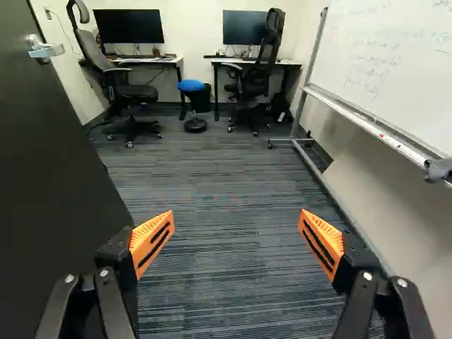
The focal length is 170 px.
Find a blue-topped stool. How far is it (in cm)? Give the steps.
Pixel: (196, 91)
Edges: (194, 80), (194, 132)
Span in the image = 132 - 80 = 52 px
True span ≈ 63.5 cm
Depth = focal length × true span / span in the image = 170 × 63.5 / 52 = 207.6 cm
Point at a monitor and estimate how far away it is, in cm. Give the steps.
Pixel: (126, 26)
Edges: (97, 26), (161, 26)
Span in the image = 161 - 97 = 64 px
True span ≈ 81.6 cm
Depth = focal length × true span / span in the image = 170 × 81.6 / 64 = 216.7 cm
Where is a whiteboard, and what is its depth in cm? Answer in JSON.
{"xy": [383, 59], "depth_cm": 85.7}
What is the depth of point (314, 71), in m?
1.52
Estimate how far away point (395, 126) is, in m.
0.81
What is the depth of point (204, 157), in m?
1.88
